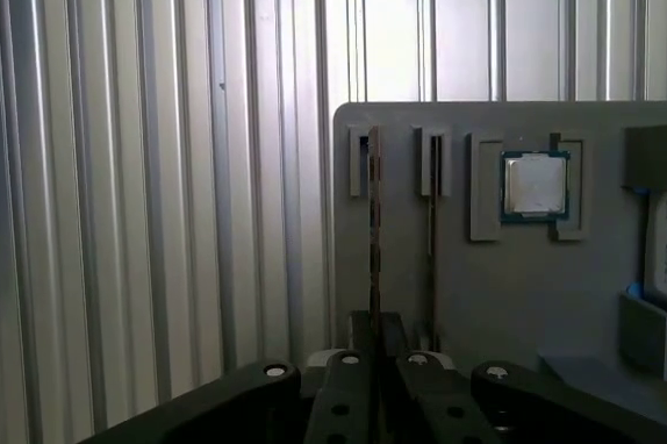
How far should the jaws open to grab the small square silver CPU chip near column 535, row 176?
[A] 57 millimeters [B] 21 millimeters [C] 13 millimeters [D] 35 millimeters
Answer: [D] 35 millimeters
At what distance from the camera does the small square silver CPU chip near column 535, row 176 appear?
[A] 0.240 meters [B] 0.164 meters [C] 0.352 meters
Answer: [A] 0.240 meters
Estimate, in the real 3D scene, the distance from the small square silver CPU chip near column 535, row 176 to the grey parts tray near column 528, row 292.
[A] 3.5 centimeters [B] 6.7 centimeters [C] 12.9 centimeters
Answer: [B] 6.7 centimeters
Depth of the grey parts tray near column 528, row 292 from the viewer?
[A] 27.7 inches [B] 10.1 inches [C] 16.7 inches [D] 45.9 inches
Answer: [B] 10.1 inches
